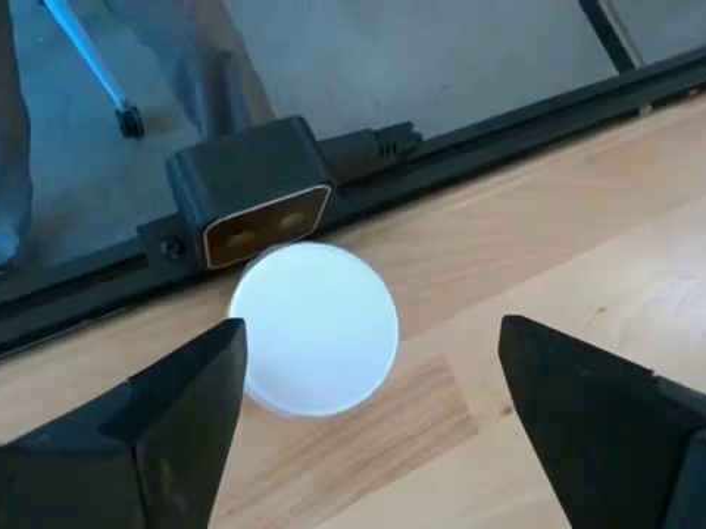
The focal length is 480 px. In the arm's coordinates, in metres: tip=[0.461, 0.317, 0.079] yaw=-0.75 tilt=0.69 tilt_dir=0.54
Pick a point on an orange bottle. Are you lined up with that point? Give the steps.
Orange bottle: pixel (312, 326)
Spot straight below the gripper: (357, 352)
Error right in the picture: about -0.012 m
Error up in the picture: about 0.007 m
Picture right, in the arm's axes = (cos(yaw), sin(yaw)) = (cos(-0.75), sin(-0.75)) = (0.732, -0.682)
Picture up, in the arm's axes = (-sin(yaw), cos(yaw)) = (0.682, 0.732)
Move = error right * picture right + error up * picture up = -0.012 * (0.732, -0.682) + 0.007 * (0.682, 0.732) = (-0.004, 0.013) m
Goal = tip + move = (0.461, 0.317) + (-0.004, 0.013) = (0.457, 0.330) m
Distance to move = sqrt((-0.004)^2 + 0.013^2) = 0.014 m
Lined up (within 0.02 m)? 0.014 < 0.02, so yes
